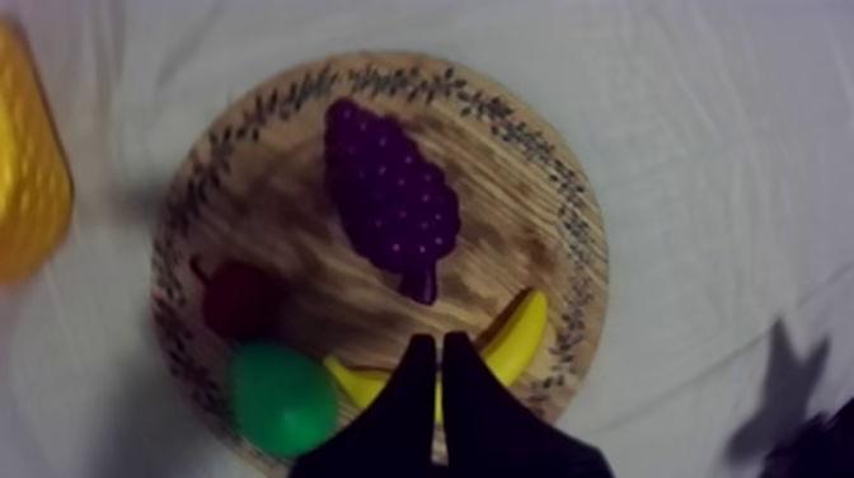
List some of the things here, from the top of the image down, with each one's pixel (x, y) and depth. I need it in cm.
round wooden board: [250, 190], 31.8 cm
yellow plastic basket: [36, 191], 23.3 cm
dark purple object: [398, 210], 28.6 cm
red toy cherry: [242, 300], 27.9 cm
yellow toy banana: [511, 351], 31.3 cm
green toy fruit: [285, 402], 26.4 cm

